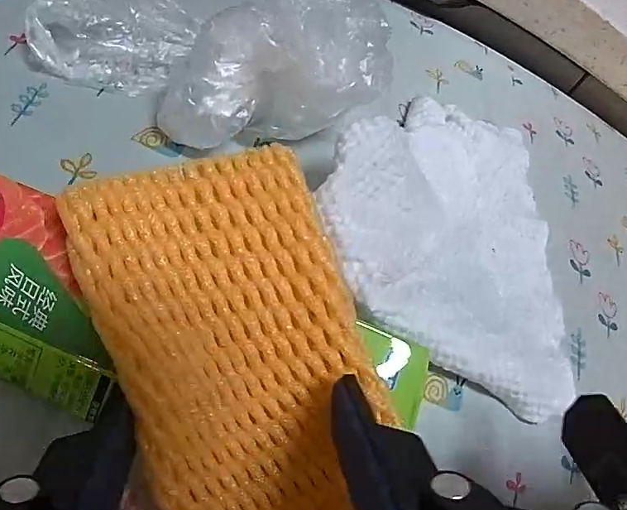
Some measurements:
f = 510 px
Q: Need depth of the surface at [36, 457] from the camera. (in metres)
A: The depth is 0.119 m.
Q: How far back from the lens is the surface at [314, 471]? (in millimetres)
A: The camera is 115 mm from the surface at [314, 471].
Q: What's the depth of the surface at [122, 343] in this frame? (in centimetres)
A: 11.3 cm.
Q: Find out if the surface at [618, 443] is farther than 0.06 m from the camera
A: Yes
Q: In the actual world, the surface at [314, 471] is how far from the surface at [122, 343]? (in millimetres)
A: Around 55 mm, point to point.
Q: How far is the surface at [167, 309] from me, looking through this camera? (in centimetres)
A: Estimated at 11.8 cm.
